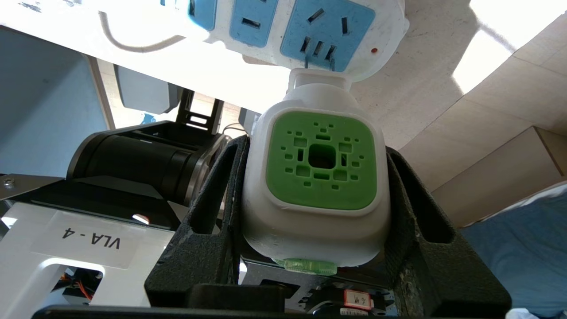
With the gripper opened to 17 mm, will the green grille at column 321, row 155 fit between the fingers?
No
